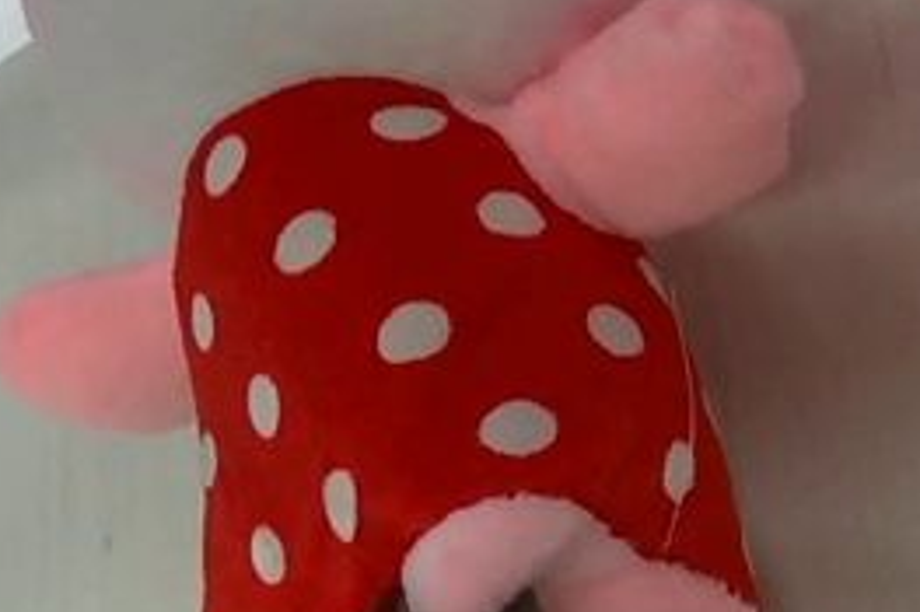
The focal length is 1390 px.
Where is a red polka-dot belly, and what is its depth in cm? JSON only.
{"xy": [421, 344], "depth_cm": 15.3}
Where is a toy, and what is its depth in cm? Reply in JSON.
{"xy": [358, 19], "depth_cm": 17.4}
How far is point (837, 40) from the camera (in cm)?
21.1
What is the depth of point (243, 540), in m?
0.168
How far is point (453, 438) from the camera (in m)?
0.147
